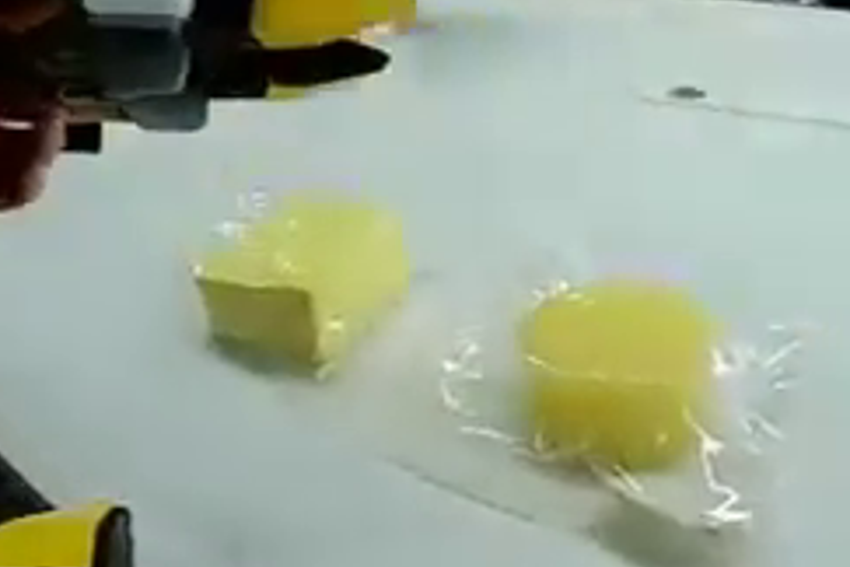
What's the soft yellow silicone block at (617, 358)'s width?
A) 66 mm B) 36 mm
A
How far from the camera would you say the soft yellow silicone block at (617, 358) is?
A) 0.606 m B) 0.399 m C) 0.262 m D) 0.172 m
C
